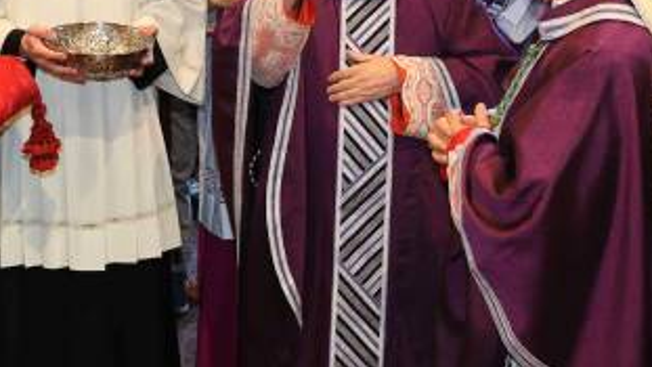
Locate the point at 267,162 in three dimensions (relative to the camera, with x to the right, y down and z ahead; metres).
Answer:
(-0.14, -0.05, 3.79)

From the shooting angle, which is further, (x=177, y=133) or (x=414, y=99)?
(x=177, y=133)

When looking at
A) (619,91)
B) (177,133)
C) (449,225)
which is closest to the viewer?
(619,91)

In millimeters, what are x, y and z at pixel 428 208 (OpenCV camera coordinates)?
(235, 57, 3611)

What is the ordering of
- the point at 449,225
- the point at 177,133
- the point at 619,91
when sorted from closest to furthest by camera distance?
1. the point at 619,91
2. the point at 449,225
3. the point at 177,133

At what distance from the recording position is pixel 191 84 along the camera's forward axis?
3.86 m

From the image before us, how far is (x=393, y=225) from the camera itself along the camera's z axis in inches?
143

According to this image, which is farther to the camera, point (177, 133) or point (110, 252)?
point (177, 133)

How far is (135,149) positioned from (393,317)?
75cm

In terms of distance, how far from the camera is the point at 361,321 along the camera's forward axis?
3.68 m

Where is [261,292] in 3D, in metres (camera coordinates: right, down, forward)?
(-0.16, 0.27, 3.88)

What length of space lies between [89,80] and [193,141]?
1.44 metres

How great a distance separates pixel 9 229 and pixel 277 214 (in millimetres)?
655

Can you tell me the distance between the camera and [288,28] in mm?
3617

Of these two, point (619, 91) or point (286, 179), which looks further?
point (286, 179)

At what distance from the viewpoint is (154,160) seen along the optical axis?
3.84 meters

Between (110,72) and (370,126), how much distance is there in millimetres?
613

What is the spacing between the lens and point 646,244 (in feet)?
10.3

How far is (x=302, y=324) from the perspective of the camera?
3.79 metres

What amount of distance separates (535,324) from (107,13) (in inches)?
51.1

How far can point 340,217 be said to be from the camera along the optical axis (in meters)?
3.67

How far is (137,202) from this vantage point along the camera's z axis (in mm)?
3811

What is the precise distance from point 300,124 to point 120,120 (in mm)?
442
